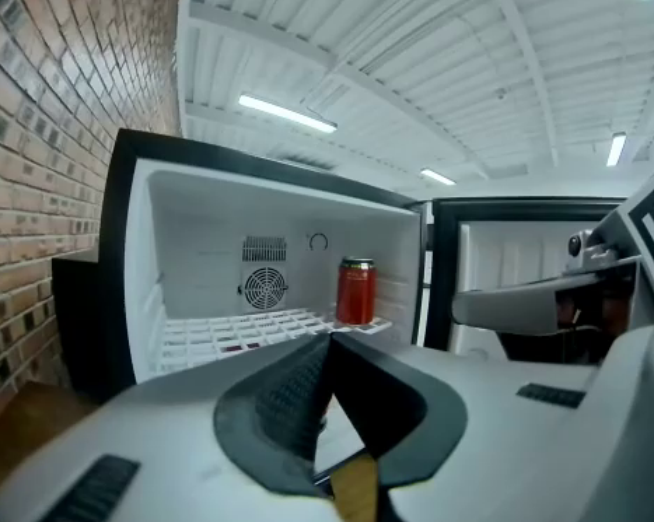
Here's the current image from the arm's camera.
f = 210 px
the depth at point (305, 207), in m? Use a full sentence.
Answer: The estimated depth of point (305, 207) from the camera is 0.288m.
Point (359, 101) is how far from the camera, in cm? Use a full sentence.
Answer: The camera sees point (359, 101) at a depth of 191.3cm.
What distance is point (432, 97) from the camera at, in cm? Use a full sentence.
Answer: Measured from the camera, point (432, 97) is 175.3cm away.
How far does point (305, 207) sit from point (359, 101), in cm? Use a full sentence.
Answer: The 3D distance between point (359, 101) and point (305, 207) comes to 236.7cm.
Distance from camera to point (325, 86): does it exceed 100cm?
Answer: yes
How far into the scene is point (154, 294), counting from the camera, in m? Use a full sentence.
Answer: The z-distance from the camera to point (154, 294) is 0.208m.
